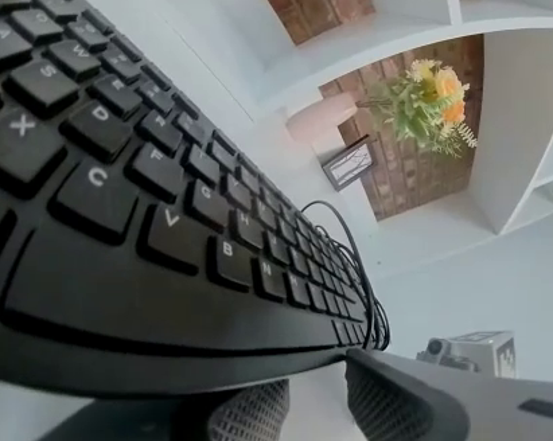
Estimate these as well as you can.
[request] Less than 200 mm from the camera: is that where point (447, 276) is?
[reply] No.
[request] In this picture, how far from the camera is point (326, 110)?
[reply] ~319 mm.
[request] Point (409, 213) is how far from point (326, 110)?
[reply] ~618 mm.
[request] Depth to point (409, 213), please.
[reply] ~711 mm.
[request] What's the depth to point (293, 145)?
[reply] ~353 mm.
